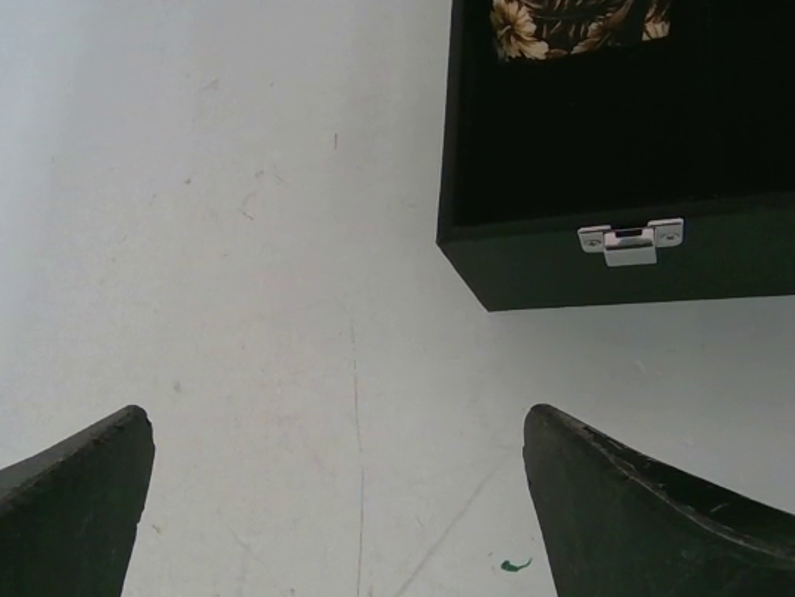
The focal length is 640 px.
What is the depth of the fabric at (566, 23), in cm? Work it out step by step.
Actual span ≈ 6.6 cm
Endpoints: (492, 23), (669, 23)
Span in the image = 669 − 492 = 177 px
Distance from the camera = focal length × actual span ÷ span in the image = 640 × 6.6 ÷ 177 = 23.9 cm
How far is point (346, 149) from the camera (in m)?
0.359
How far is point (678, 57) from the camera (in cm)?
24.0
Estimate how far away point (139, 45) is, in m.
0.476
